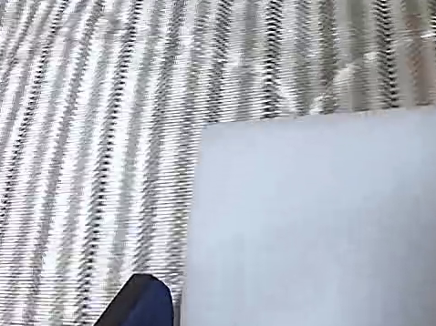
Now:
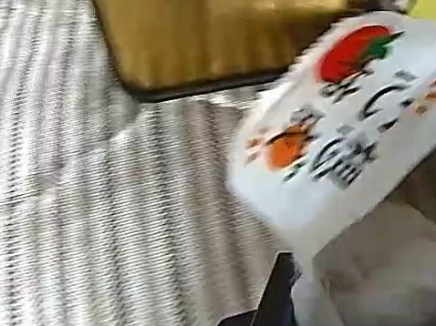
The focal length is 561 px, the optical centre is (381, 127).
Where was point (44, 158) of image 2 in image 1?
[417, 2]
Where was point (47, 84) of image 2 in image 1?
out of view
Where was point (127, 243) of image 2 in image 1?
out of view
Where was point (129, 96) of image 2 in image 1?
out of view
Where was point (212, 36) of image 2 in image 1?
out of view
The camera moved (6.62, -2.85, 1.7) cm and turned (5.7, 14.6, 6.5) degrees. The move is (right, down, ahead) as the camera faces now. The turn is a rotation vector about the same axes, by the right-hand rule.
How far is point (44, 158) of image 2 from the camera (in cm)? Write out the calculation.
Same point in image 1: (417, 2)
Lens distortion: too large to triangulate
Depth ≈ 14.6 cm
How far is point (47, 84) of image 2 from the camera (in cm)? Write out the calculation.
Same point in image 1: out of view, so can't triangulate
Depth ≈ 16.4 cm
